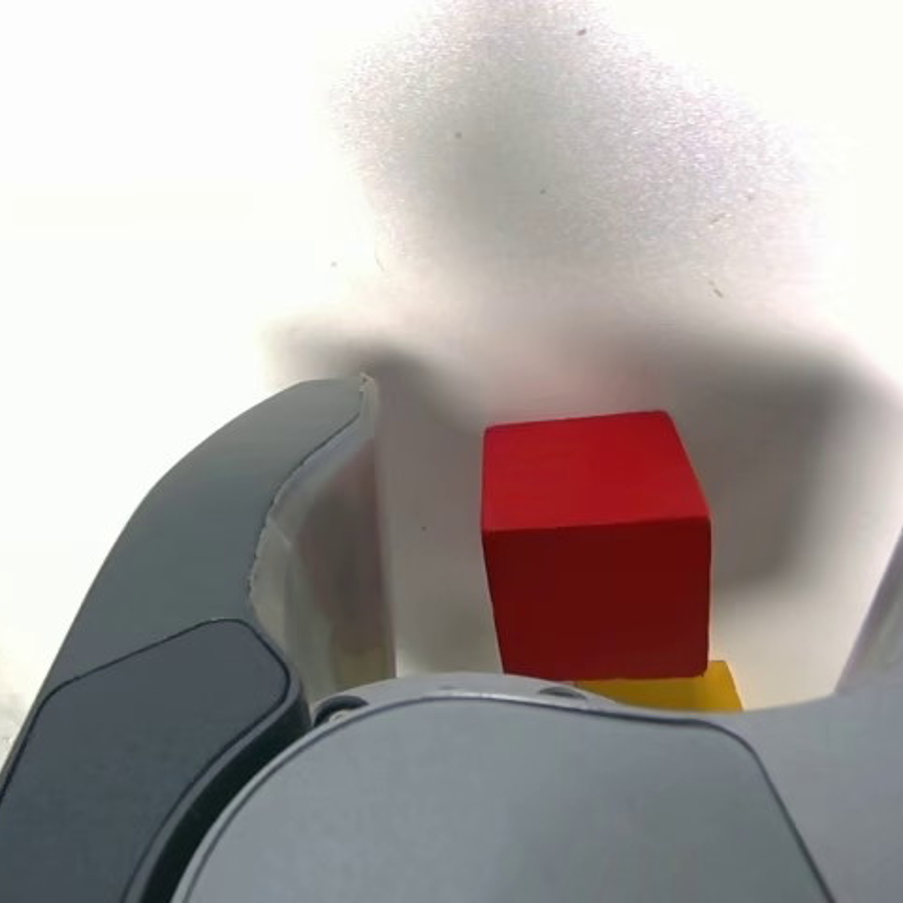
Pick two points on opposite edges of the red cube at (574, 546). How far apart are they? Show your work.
Actual size ~ 3.7 cm
Opposite edges: (484, 549), (710, 544)
Size in pixels = sqrt((710 - 484)**2 + (549 - 544)**2) = 226 px
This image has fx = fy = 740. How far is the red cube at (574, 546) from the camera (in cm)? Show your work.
Depth = focal length * actual size / size in pixels = 740 * 3.7 / 226 = 12.1 cm
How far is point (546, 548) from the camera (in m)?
0.125
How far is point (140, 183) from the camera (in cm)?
15.0
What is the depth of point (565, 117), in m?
0.131
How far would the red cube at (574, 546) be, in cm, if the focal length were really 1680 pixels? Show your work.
Depth = focal length * actual size / size in pixels = 1680 * 3.7 / 226 = 27.5 cm
